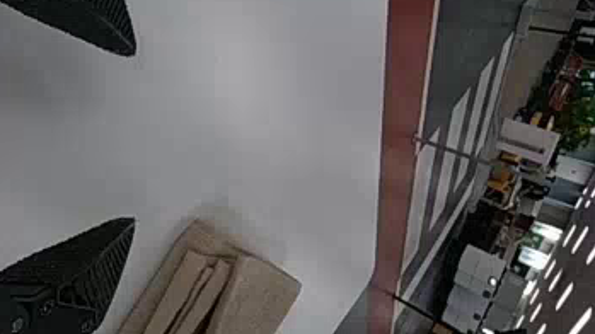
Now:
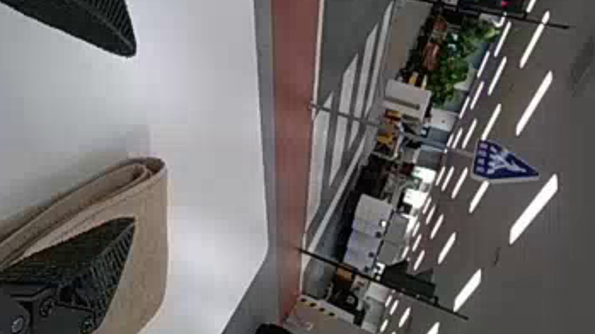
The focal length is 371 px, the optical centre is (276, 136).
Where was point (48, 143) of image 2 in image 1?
[193, 90]
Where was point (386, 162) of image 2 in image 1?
[498, 212]
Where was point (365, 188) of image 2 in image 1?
[472, 238]
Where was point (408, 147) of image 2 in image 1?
[526, 197]
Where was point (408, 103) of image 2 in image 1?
[529, 145]
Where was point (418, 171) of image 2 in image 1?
[539, 227]
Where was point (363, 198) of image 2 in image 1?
[469, 249]
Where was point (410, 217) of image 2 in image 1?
[527, 280]
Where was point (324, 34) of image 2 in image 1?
[434, 65]
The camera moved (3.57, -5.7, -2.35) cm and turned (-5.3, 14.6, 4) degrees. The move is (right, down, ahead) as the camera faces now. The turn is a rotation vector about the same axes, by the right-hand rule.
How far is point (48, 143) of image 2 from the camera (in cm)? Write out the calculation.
In image 1: (193, 90)
Lens distortion: small
Corrected for the turn = (193, 90) rotated by (5.3, -14.6, -4) degrees = (78, 58)
Shift in y = 58 - 143 = -85 px
Pixels from centre = 58 - 136 = -78 px
Depth = (focal length * move down - pixels from centre * move ahead) / shift = (371 * (-5.7) - (-78) * (-2.35)) / (-85) = (-2114.7 - 183.3) / (-85) = -2298 / (-85) = 27.0 cm
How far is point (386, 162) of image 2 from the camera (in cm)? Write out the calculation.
In image 1: (498, 212)
Lens distortion: small
Corrected for the turn = (498, 212) rotated by (5.3, -14.6, -4) degrees = (386, 160)
Shift in y = 160 - 162 = -2 px, too small to triangulate
Depth by eye ~ 891.1 cm
